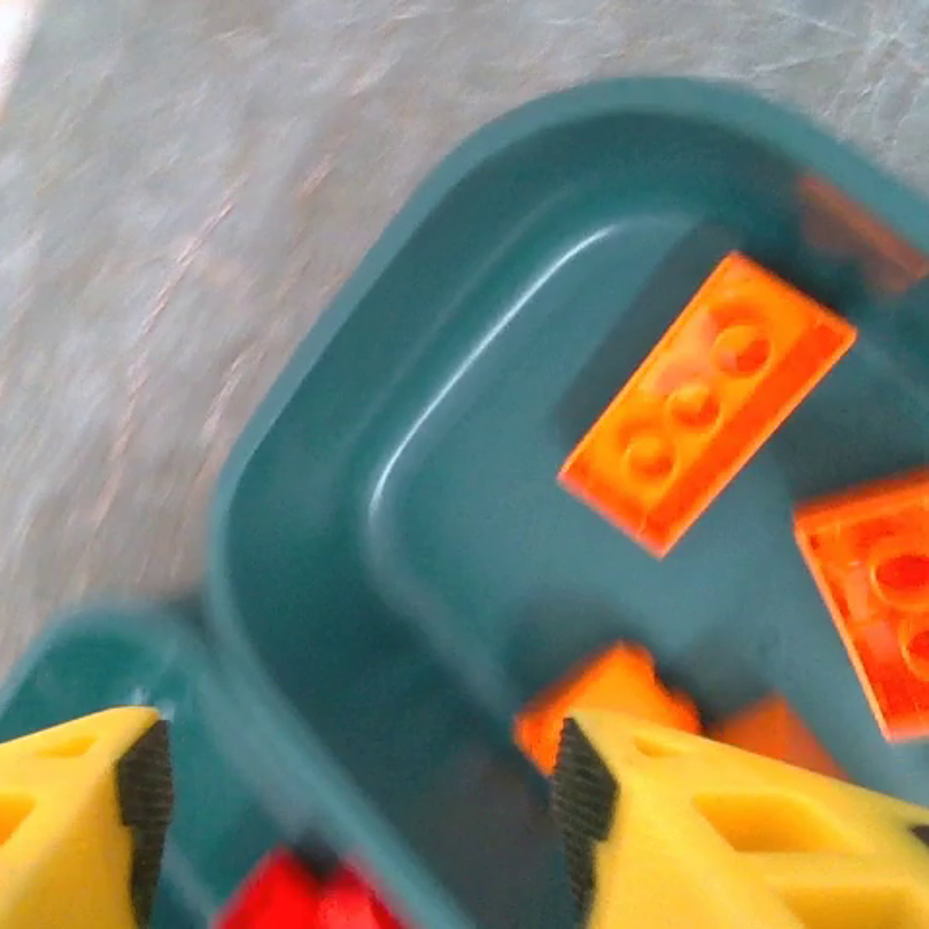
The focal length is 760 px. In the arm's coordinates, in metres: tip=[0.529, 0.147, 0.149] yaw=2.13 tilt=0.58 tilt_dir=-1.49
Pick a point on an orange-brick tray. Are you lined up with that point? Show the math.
Orange-brick tray: at (314, 407)
Spot straight below the gripper: (603, 511)
Error right in the image: about -0.057 m
Error up in the image: about 0.030 m
Image right, in the arm's axes = (cos(yaw), sin(yaw)) = (cos(2.13), sin(2.13)) = (-0.531, 0.848)
Image up, in the arm's axes = (-sin(yaw), cos(yaw)) = (-0.848, -0.531)
Move = error right * image right + error up * image up = -0.057 * (-0.531, 0.848) + 0.030 * (-0.848, -0.531) = (0.005, -0.064) m
New position = tip + move = (0.529, 0.147) + (0.005, -0.064) = (0.534, 0.083) m
Length of the move = sqrt(0.005^2 + (-0.064)^2) = 0.064 m
Lined up (within 0.02 m)? 0.064 >= 0.02, so no
